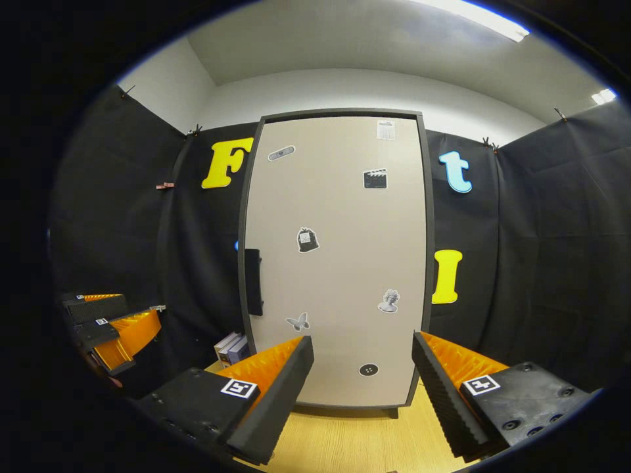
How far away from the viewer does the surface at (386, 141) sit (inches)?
15.4 inches
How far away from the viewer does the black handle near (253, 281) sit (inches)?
16.0 inches
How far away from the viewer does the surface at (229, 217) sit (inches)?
37.6 inches
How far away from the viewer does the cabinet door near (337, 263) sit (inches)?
15.3 inches
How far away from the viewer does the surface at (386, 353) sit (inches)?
14.1 inches
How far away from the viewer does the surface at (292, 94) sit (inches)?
45.9 inches
